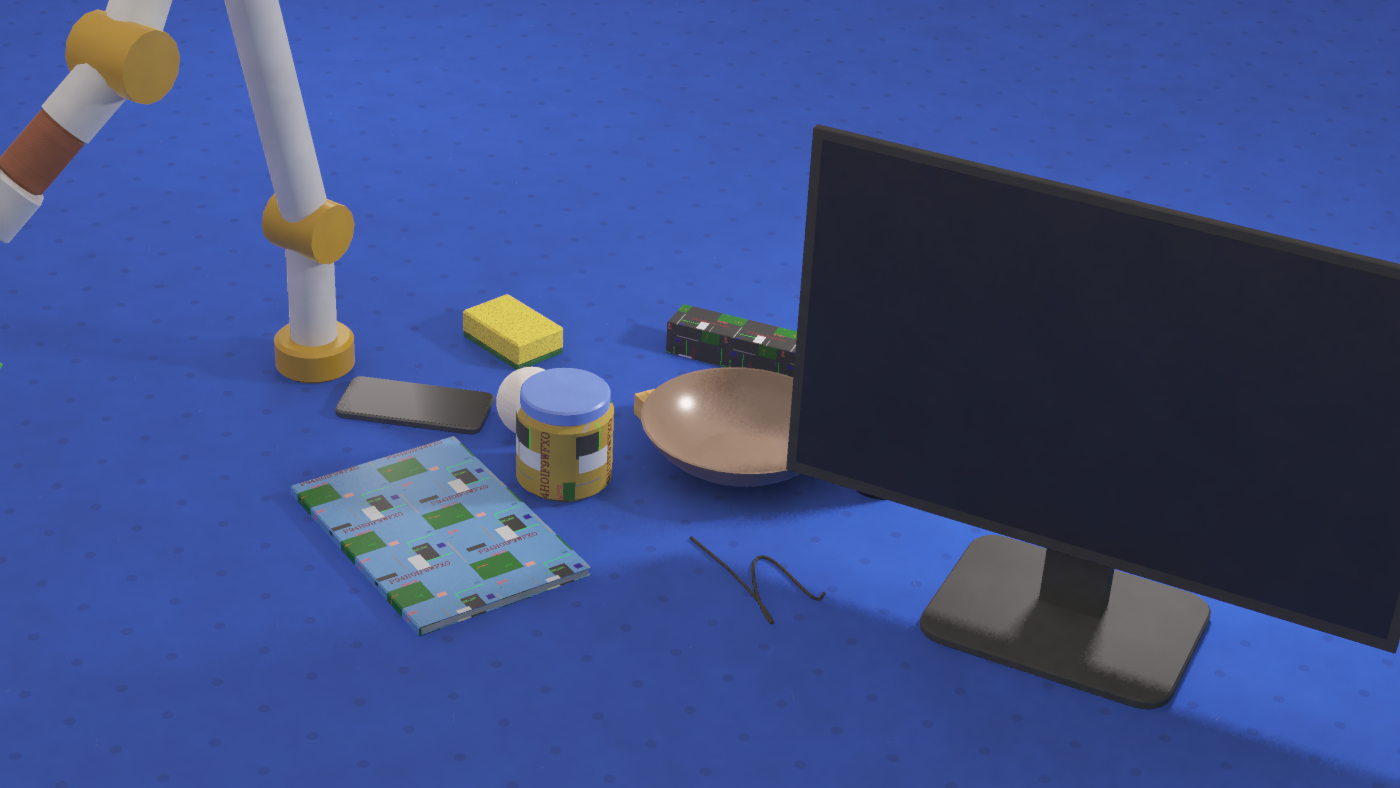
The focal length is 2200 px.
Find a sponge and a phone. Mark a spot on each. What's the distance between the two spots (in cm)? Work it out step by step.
Sponge: pixel (513, 332), depth ≈ 221.5 cm
Phone: pixel (415, 405), depth ≈ 213.1 cm
Offset in the image plane ≈ 11.4 cm
Depth offset = 221.5 - 213.1 = 8.4 cm
Distance = √(offset in the image plane² + depth offset²) = √(11.4² + 8.4²) = 14.2 cm
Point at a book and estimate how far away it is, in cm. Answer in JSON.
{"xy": [439, 534], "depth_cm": 194.6}
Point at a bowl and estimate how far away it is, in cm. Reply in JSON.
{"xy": [723, 424], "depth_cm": 213.2}
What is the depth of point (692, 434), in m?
2.113
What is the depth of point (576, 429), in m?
1.973
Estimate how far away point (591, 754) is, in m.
1.718
